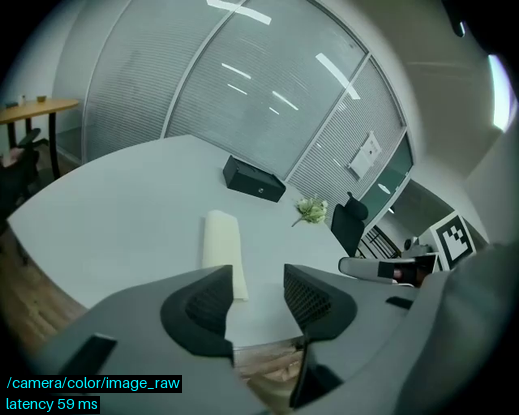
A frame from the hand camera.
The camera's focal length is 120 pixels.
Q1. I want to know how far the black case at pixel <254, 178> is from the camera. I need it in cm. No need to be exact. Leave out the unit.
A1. 43

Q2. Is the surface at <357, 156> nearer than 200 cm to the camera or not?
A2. yes

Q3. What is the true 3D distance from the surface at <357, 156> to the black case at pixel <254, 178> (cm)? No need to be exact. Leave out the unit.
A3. 138

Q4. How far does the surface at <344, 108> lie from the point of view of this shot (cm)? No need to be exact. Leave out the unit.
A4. 82

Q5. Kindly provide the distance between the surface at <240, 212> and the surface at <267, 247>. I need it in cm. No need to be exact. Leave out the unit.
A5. 12

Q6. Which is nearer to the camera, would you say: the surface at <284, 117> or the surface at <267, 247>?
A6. surface at <267, 247>

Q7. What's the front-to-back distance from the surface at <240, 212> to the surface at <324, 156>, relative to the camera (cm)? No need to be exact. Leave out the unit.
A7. 72

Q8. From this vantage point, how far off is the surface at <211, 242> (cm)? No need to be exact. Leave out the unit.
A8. 19

